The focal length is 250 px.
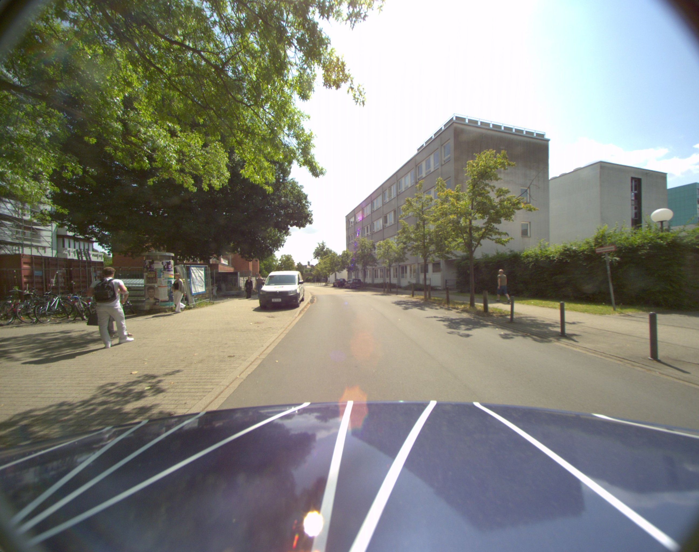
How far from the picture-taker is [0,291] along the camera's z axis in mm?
9959

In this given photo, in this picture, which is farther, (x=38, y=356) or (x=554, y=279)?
(x=554, y=279)

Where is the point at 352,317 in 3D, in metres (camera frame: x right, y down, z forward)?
(0.07, 1.56, 9.81)

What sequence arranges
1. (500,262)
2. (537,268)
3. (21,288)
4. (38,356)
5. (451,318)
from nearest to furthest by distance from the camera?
(38,356) → (451,318) → (21,288) → (537,268) → (500,262)

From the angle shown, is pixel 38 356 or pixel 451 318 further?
pixel 451 318

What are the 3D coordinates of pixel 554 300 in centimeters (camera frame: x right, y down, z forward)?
(1085, 116, 1307)

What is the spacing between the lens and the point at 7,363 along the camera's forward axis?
191 inches

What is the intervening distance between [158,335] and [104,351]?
186cm

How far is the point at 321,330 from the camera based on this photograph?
25.2ft

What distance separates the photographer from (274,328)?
8.10 metres

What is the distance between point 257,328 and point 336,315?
3.37 m

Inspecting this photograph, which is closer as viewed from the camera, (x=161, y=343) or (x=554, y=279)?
(x=161, y=343)

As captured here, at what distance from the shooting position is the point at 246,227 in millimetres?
22946

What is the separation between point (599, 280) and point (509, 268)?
4.68 metres

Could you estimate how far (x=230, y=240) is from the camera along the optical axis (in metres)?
23.0

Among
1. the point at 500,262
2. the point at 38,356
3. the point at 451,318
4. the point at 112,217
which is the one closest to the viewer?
the point at 38,356

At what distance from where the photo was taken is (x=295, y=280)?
43.5 ft

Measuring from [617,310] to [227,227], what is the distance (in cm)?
2562

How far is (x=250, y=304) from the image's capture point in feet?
45.4

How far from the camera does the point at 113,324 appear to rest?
537 centimetres

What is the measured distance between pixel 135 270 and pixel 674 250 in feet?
161

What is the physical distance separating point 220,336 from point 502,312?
10028mm

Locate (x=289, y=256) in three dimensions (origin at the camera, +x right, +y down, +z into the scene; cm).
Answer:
(-1142, -412, 4549)
